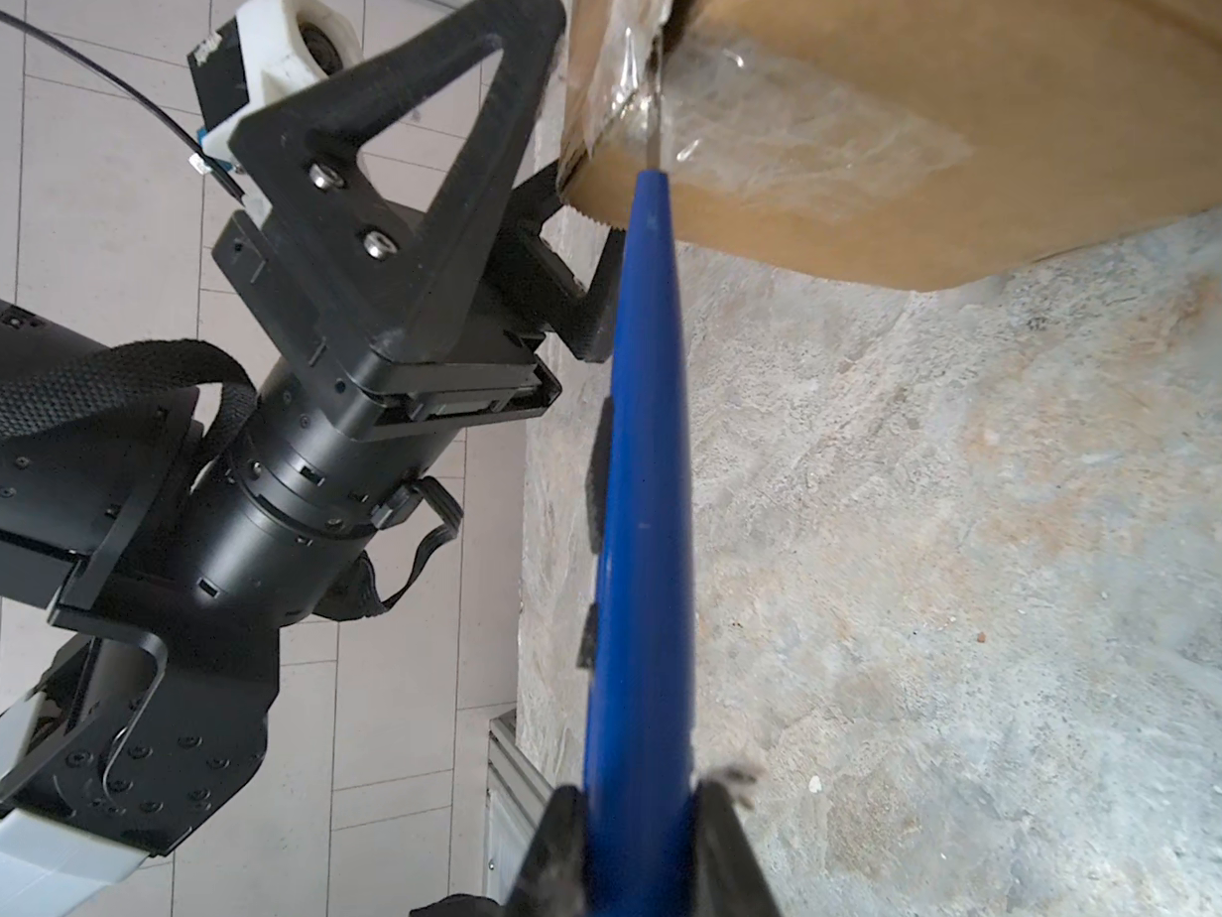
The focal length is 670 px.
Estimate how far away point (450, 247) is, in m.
0.15
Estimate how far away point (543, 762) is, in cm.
61.8
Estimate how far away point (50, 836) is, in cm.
21.7
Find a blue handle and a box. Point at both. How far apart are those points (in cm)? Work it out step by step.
Blue handle: pixel (643, 686), depth ≈ 8.5 cm
Box: pixel (1020, 29), depth ≈ 9.6 cm
Gap across the image ≈ 10.0 cm
Depth gap = 9.6 − 8.5 = 1.1 cm
Distance = √(gap across the image² + depth gap²) = √(10.0² + 1.1²) = 10.1 cm
